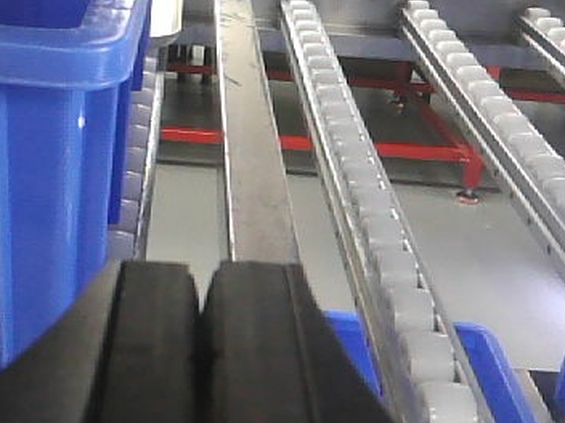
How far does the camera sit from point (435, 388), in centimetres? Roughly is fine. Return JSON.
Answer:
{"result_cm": 42}
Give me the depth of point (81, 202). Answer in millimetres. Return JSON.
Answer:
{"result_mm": 304}
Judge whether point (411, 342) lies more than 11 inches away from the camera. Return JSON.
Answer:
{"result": true}
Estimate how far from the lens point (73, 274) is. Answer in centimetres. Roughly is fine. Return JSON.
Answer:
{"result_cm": 31}
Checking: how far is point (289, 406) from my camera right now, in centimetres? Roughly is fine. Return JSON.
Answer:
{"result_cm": 9}
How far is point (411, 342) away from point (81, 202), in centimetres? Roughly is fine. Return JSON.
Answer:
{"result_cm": 22}
